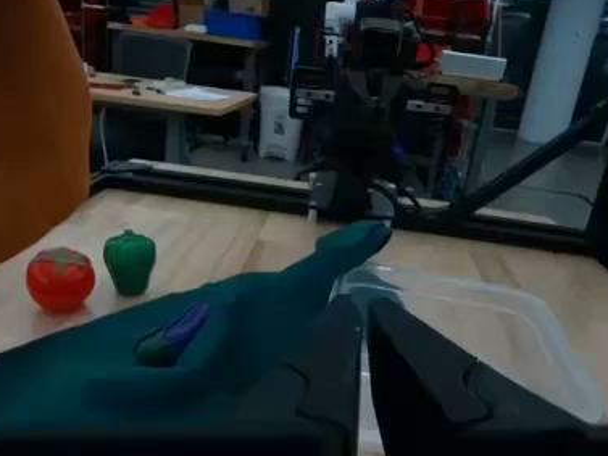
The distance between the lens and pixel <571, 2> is 4.50 m.
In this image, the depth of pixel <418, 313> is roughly 0.52 m.
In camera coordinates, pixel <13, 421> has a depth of 0.32 m.
